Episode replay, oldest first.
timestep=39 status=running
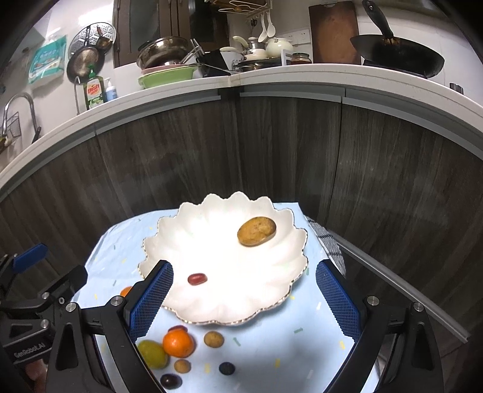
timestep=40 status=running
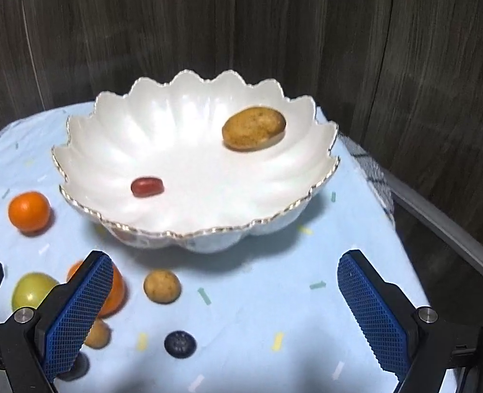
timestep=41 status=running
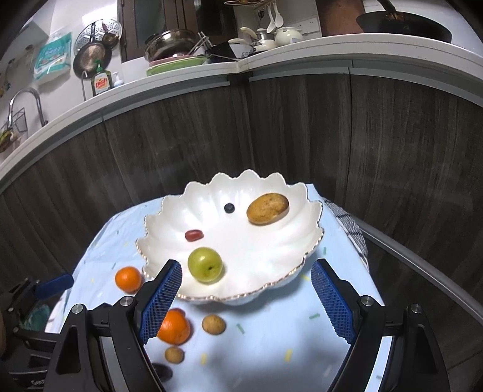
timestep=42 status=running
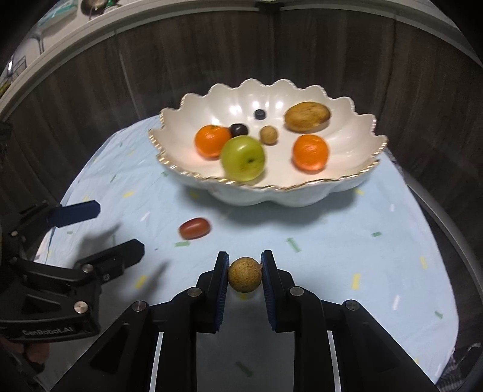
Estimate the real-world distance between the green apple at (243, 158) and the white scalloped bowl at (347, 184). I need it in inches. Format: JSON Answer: {"answer_in": 3.9}
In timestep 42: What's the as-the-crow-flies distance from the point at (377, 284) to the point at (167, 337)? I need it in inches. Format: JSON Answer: {"answer_in": 6.5}
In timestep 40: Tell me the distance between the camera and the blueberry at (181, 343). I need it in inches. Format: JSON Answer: {"answer_in": 7.1}
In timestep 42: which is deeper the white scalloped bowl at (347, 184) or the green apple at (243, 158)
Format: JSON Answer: {"answer": "green apple"}
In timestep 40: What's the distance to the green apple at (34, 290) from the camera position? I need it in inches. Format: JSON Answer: {"answer_in": 6.3}
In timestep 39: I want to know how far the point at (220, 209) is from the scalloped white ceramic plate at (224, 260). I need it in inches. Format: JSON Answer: {"answer_in": 4.7}
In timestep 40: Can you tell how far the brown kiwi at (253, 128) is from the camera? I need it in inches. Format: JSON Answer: {"answer_in": 13.0}
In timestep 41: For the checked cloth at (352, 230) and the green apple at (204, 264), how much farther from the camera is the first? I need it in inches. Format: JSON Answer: {"answer_in": 2.4}
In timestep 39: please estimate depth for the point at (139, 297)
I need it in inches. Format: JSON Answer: {"answer_in": 2.7}
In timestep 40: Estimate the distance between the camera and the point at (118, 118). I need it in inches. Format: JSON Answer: {"answer_in": 13.3}
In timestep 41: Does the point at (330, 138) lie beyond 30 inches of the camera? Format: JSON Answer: {"answer": false}
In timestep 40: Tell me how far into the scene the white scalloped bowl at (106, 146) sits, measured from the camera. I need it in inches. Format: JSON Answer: {"answer_in": 12.5}
